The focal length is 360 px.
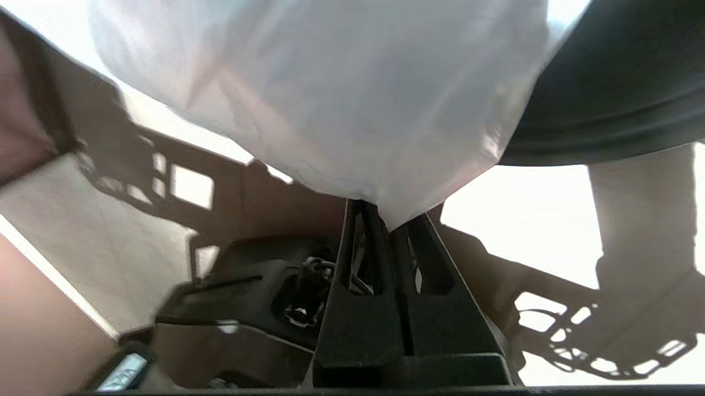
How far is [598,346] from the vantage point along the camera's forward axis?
0.494 m

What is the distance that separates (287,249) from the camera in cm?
54.6

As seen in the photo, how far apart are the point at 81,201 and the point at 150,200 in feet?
0.575

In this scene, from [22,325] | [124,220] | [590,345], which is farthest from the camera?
[22,325]

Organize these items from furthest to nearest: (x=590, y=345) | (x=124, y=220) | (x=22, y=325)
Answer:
(x=22, y=325) > (x=124, y=220) > (x=590, y=345)

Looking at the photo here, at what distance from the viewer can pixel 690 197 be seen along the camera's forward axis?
1.296 ft

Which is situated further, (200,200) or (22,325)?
(22,325)

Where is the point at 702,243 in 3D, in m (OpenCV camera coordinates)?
(0.406, 0.054, 0.404)

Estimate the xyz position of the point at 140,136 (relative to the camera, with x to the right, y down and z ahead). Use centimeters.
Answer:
(-31.6, -9.0, 52.5)

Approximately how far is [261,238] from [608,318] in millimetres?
513

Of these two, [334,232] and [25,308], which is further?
[25,308]

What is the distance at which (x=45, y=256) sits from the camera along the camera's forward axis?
80.2 cm

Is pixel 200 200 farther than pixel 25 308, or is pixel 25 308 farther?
pixel 25 308

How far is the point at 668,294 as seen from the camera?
0.434 metres

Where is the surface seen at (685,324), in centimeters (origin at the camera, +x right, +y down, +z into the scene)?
(41.8, 16.0, 43.6)

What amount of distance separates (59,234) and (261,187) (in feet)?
1.770

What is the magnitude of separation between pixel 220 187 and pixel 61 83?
27.3cm

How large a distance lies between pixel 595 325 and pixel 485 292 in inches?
5.92

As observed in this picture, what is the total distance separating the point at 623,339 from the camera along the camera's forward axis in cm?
47.7

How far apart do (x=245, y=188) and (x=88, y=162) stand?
29.7cm

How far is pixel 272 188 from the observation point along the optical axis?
19.90 inches

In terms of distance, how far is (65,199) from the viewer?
2.178ft

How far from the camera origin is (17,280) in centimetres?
78.0
